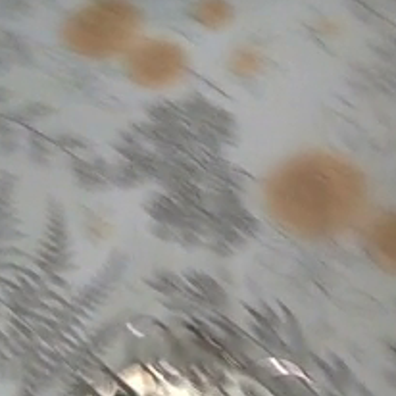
how far away is the spot at (112, 389) from the camera in this shot
A rough figure will do. Use a full sentence.
As far as I can tell, the spot at (112, 389) is 29 cm from the camera.
how far away is the spot at (308, 291) from the camera in this shot
A rough figure will do. Use a full sentence.
As far as I can tell, the spot at (308, 291) is 29 cm from the camera.
how far away is the spot at (341, 325) from the camera in this shot
A rough figure will do. Use a full sentence.
As far as I can tell, the spot at (341, 325) is 28 cm from the camera.
